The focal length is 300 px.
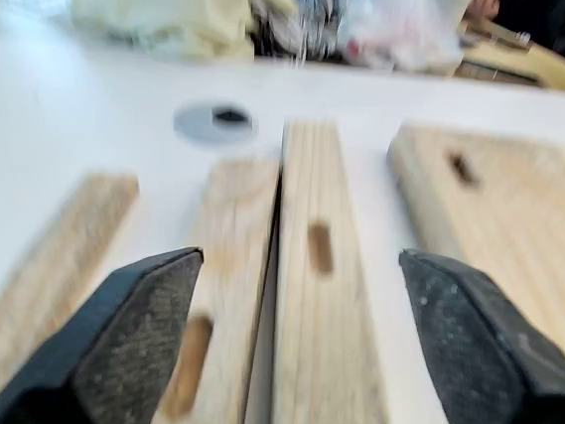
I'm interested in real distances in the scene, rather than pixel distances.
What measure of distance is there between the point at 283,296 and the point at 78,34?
1.297ft

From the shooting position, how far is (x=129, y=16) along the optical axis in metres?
0.312

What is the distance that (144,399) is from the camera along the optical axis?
0.065 m

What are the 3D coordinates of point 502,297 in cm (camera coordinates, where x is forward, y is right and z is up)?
(6.1, 4.7, -1.8)

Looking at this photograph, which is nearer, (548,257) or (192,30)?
(548,257)

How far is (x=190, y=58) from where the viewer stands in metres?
0.328

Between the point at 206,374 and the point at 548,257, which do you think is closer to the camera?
the point at 206,374

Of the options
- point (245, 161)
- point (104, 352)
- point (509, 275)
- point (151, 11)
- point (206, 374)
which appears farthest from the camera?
point (151, 11)

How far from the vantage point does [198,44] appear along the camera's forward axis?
32.4 cm

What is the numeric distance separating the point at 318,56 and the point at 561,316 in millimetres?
396

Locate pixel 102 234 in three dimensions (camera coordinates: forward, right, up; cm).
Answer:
(14.6, -8.6, -1.1)

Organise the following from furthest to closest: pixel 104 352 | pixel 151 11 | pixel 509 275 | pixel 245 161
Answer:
1. pixel 151 11
2. pixel 245 161
3. pixel 509 275
4. pixel 104 352

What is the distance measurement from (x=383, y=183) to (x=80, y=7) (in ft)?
1.127

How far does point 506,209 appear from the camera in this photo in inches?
6.64

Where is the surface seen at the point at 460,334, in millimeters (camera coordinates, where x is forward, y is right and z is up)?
(62, 38, -26)

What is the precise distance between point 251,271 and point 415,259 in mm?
67

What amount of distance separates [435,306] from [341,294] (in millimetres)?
54

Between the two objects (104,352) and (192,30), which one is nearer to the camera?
(104,352)

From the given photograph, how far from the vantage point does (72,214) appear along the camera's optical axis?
15.2 centimetres

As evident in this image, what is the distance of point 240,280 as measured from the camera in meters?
0.122

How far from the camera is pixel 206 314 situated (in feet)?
0.359

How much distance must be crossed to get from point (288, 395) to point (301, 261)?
0.055 metres

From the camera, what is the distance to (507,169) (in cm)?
20.0
